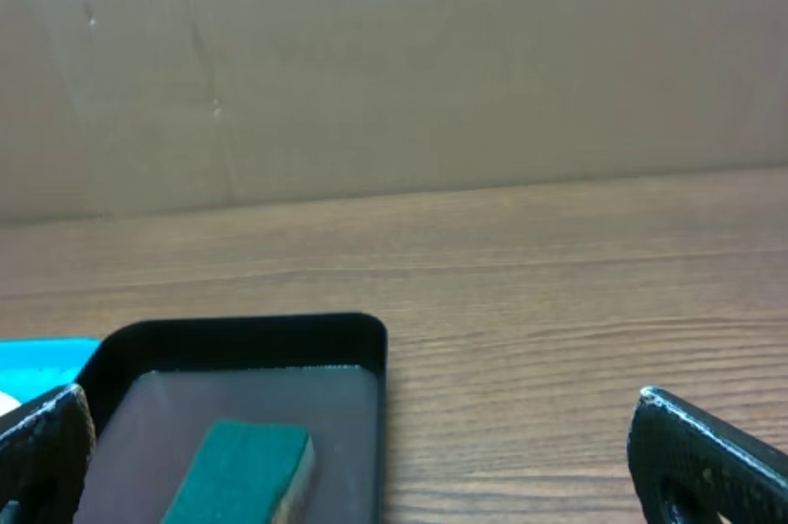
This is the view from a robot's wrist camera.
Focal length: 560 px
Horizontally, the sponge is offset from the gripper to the left.
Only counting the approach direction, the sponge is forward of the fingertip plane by 4.8 inches.
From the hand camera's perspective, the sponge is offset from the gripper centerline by 6.3 inches down.
